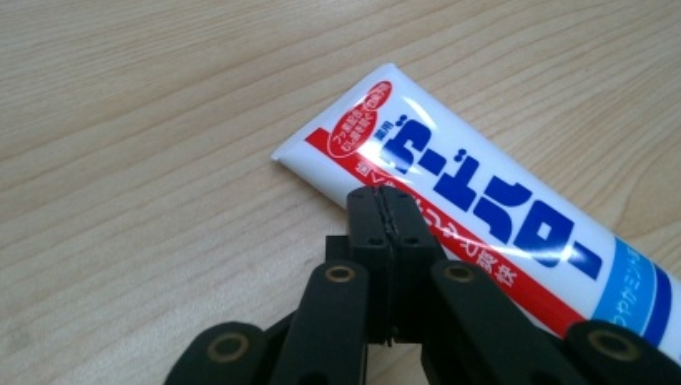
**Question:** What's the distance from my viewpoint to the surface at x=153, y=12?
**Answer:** 5.9 in

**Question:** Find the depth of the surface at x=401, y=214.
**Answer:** 3.4 in

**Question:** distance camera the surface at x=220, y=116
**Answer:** 5.3 in

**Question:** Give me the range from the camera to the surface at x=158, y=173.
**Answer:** 4.9 in

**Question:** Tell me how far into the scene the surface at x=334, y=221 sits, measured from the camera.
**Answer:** 4.9 in

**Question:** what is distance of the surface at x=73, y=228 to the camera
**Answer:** 4.6 in

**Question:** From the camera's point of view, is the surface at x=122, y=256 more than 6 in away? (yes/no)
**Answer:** No

